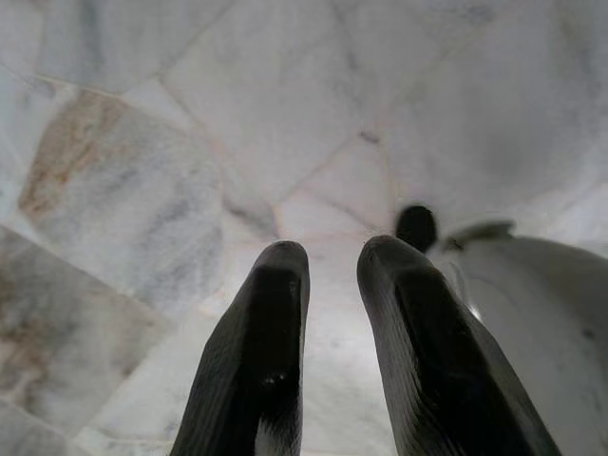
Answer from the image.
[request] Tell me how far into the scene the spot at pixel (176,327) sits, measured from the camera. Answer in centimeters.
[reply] 73.9 cm
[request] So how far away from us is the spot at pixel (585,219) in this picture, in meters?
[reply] 0.626 m
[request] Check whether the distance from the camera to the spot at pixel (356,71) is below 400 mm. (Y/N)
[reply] N
